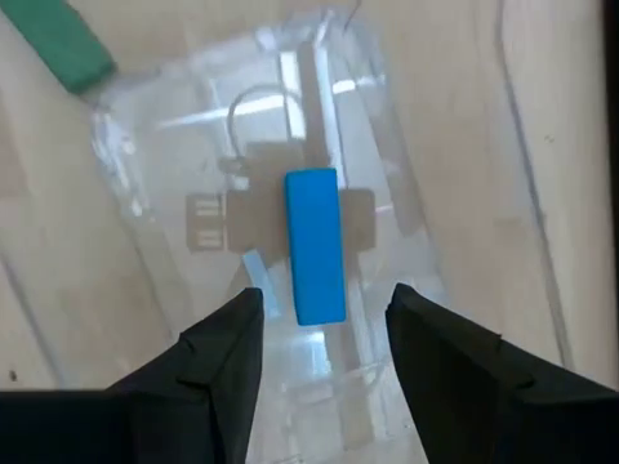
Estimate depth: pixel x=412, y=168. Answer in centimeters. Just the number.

21.6

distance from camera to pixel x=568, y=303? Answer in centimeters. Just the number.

23.5

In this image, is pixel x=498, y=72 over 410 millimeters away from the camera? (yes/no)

No

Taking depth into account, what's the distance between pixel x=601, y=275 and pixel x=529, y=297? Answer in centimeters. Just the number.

4.1

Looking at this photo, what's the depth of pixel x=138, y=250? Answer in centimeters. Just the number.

21.0

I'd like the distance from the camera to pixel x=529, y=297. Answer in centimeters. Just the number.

23.2

